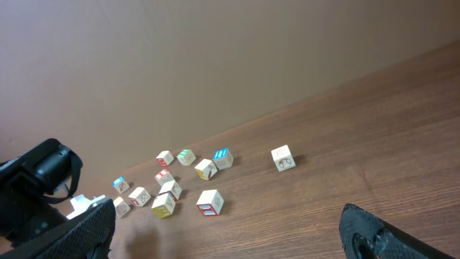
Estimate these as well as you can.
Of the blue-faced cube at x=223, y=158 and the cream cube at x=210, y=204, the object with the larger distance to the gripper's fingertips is the blue-faced cube.
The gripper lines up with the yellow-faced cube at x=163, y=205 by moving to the left.
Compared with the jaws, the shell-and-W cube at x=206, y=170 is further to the left in the image.
